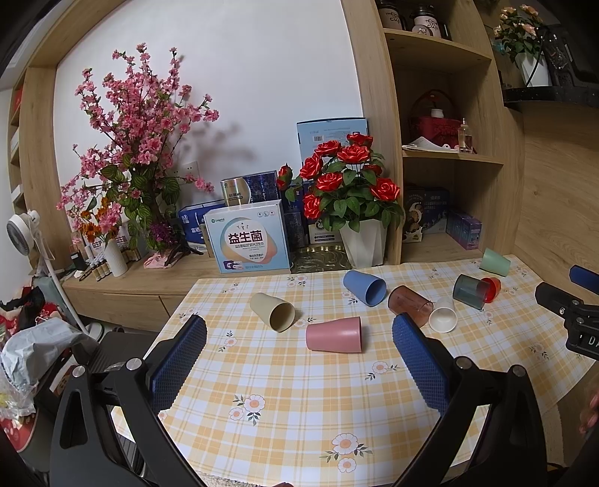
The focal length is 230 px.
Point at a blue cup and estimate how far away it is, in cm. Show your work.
Position in the image: (369, 288)
Edge pixels: (358, 298), (370, 274)
Size in the image = sqrt((370 - 358)^2 + (298 - 274)^2) = 27 px
Actual size ≈ 6.6 cm
Depth = focal length * actual size / size in the image = 230 * 6.6 / 27 = 56.2 cm
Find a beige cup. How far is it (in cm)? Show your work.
Position in the image: (281, 315)
Edge pixels: (252, 295), (291, 323)
Size in the image = sqrt((291 - 252)^2 + (323 - 295)^2) = 48 px
Actual size ≈ 11.9 cm
Depth = focal length * actual size / size in the image = 230 * 11.9 / 48 = 57.0 cm
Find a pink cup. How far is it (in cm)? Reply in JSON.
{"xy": [337, 335], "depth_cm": 40.4}
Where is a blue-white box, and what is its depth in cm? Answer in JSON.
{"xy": [248, 239], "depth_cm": 78.6}
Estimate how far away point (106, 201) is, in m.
0.76
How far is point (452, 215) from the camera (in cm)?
83.7
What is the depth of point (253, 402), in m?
0.34
